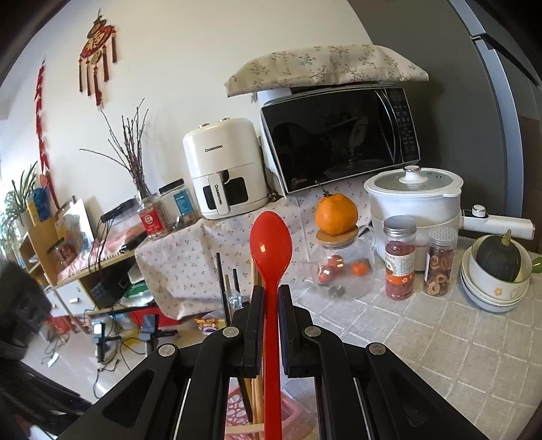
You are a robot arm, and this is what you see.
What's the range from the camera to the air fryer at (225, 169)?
Approximately 55.9 centimetres.
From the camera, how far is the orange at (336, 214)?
It's about 34.2 centimetres away.
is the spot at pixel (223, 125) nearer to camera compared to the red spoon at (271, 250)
no
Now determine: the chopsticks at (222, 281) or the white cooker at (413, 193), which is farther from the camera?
The white cooker, by depth.
